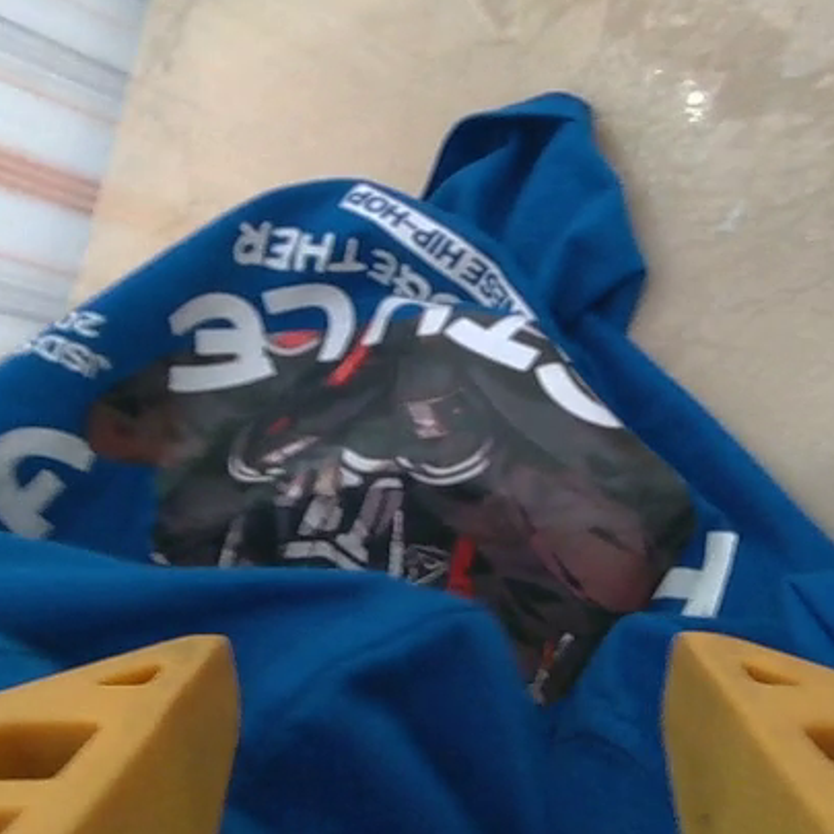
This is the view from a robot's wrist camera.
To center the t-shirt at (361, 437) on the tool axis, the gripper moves 2.5 centimetres left and 3.9 centimetres down.
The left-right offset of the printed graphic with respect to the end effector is 0.6 centimetres left.
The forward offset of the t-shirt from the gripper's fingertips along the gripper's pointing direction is 11.7 centimetres.
